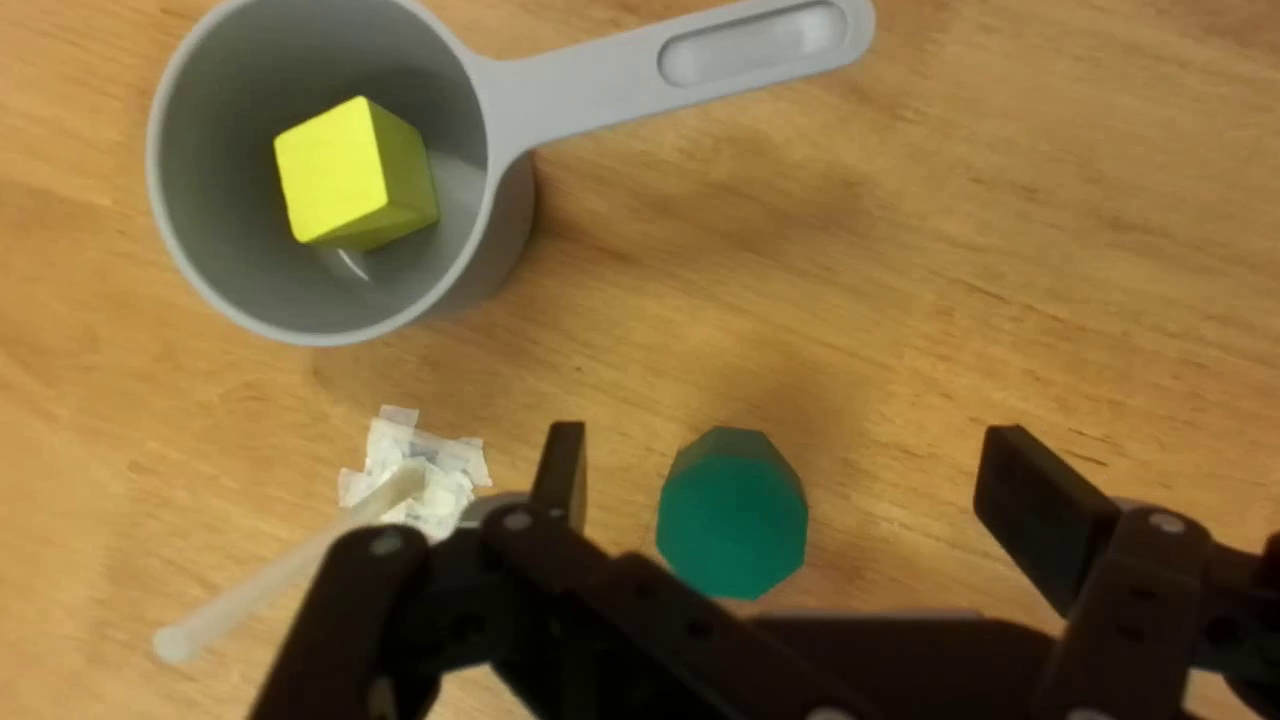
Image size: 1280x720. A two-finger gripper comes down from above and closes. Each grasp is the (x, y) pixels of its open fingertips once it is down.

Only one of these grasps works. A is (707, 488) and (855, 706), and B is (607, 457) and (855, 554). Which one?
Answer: B

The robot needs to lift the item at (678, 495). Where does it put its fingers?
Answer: [[631, 489], [837, 499]]

